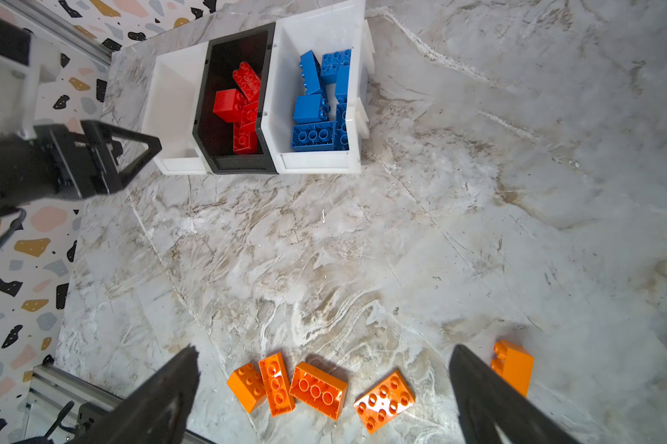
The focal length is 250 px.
For someone standing across from the camera and looking straight back at it, is the red lego at 229,102 to the left or right of the small blue square brick at 338,59?
A. left
B. right
B.
If a person has spotted the red lego at 229,102, is looking leftward in the picture the right advice for finding the small blue square brick at 338,59?
A. yes
B. no
B.
